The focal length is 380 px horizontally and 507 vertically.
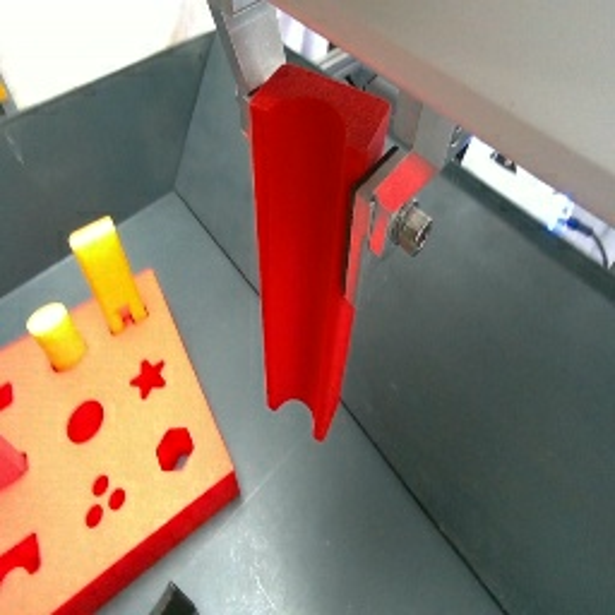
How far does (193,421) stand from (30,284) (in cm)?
33.3

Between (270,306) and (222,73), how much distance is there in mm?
459

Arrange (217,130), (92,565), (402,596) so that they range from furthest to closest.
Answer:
(217,130), (402,596), (92,565)

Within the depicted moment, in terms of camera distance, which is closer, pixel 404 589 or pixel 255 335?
pixel 404 589

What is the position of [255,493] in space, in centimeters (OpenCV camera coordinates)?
(-4.6, 14.3, 38.3)

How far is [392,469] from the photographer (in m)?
0.394

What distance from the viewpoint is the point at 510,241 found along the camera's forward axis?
331 mm

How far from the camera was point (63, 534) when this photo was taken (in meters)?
0.316

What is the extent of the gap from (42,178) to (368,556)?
530 millimetres

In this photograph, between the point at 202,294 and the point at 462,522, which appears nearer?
the point at 462,522

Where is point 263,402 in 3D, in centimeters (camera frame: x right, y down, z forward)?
(-4.3, 8.2, 43.3)

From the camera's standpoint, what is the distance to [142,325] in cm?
42.3

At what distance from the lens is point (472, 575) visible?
34.6 centimetres

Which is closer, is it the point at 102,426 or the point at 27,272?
the point at 102,426

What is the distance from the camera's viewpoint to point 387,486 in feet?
1.267

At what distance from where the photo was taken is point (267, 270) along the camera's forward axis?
170 millimetres

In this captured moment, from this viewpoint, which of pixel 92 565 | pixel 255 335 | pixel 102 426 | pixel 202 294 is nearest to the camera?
pixel 92 565

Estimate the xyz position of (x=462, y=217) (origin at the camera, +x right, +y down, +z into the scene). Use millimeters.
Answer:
(154, -64, 354)

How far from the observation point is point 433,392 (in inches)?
14.40

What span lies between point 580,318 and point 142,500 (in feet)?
1.267

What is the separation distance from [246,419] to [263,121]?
33.2cm

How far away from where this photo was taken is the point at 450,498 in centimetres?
35.4

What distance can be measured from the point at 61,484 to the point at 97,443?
0.037 m
